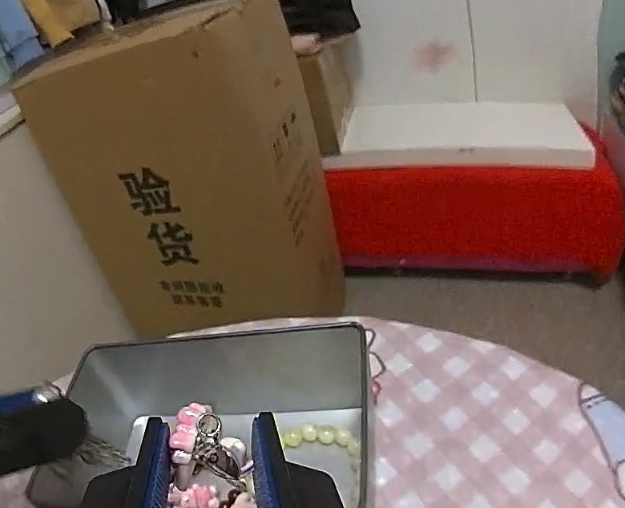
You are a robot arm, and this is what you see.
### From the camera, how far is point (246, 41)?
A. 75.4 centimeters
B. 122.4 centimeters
A

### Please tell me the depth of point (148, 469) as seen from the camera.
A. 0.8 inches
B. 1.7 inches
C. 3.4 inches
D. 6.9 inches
C

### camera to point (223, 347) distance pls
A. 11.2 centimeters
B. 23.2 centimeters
B

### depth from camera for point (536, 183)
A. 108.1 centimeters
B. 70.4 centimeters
A

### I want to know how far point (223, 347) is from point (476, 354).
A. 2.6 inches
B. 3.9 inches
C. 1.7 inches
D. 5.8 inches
D

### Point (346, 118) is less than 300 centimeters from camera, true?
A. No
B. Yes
B

